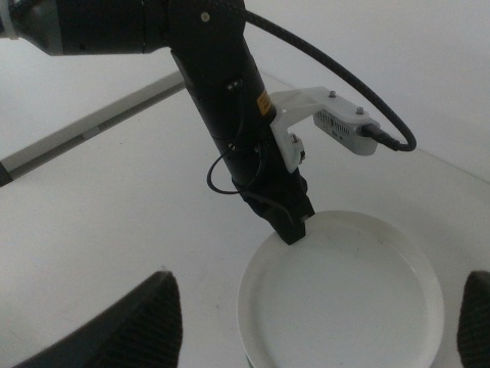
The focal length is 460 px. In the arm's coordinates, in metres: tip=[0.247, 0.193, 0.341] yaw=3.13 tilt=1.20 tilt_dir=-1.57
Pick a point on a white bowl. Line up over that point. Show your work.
White bowl: pixel (342, 297)
Spot straight below the gripper: below the image
Error right in the image: about 0.029 m
Error up in the image: about 0.226 m
Image right, in the arm's axes = (cos(yaw), sin(yaw)) = (cos(3.13), sin(3.13)) = (-1.000, 0.012)
Image up, in the arm's axes = (-sin(yaw), cos(yaw)) = (-0.012, -1.000)
Move = error right * image right + error up * image up = 0.029 * (-1.000, 0.012) + 0.226 * (-0.012, -1.000) = (-0.032, -0.226) m
Goal = tip + move = (0.247, 0.193) + (-0.032, -0.226) = (0.215, -0.033) m
Length of the move = sqrt((-0.032)^2 + (-0.226)^2) = 0.228 m
Already lined up (within 0.02 m)? 0.228 >= 0.02, so no
